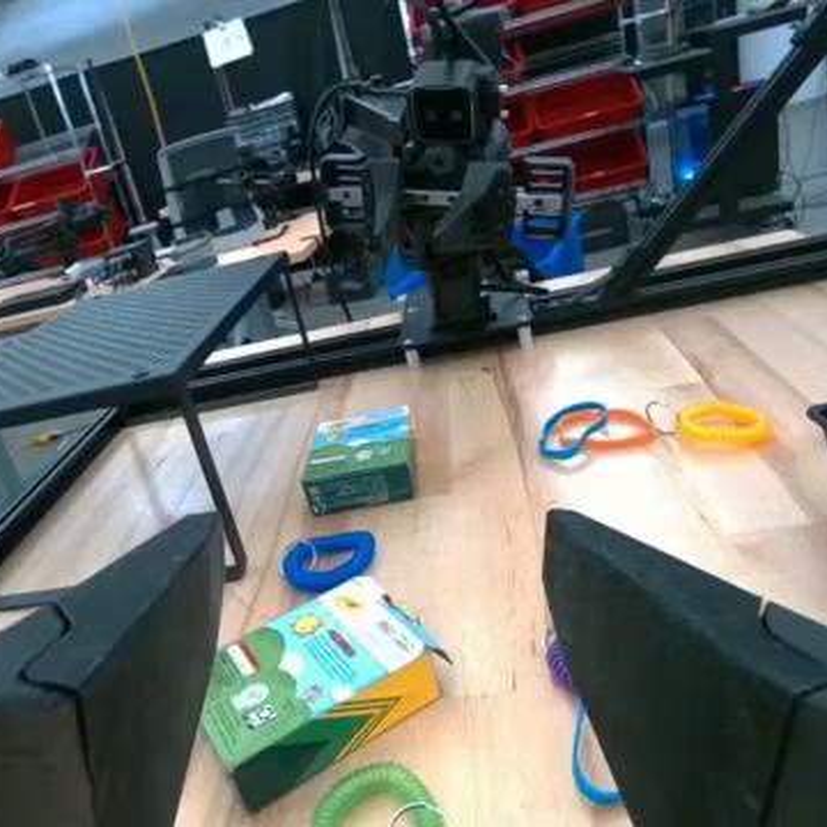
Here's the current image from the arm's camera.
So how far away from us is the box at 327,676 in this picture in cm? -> 32
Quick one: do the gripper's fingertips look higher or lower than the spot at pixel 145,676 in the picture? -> higher
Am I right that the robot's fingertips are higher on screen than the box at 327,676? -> yes
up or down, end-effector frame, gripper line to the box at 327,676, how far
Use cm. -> 16 down
